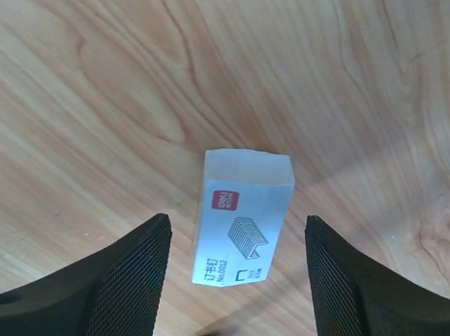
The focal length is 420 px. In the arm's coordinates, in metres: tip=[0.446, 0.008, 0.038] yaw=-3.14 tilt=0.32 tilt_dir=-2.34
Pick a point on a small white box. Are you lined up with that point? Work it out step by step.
Small white box: pixel (246, 175)
Going straight down, the gripper lands at: (236, 223)
Error right in the image: about 0.004 m
Error up in the image: about 0.020 m
Image right, in the arm's axes = (cos(yaw), sin(yaw)) = (cos(-3.14), sin(-3.14)) = (-1.000, -0.002)
Image up, in the arm's axes = (-sin(yaw), cos(yaw)) = (0.002, -1.000)
Move = error right * image right + error up * image up = 0.004 * (-1.000, -0.002) + 0.020 * (0.002, -1.000) = (-0.004, -0.020) m
New position = tip + move = (0.446, 0.008) + (-0.004, -0.020) = (0.442, -0.012) m
Length of the move = sqrt((-0.004)^2 + (-0.020)^2) = 0.02040 m
Lined up (within 0.02 m)? 0.02040 >= 0.02, so no
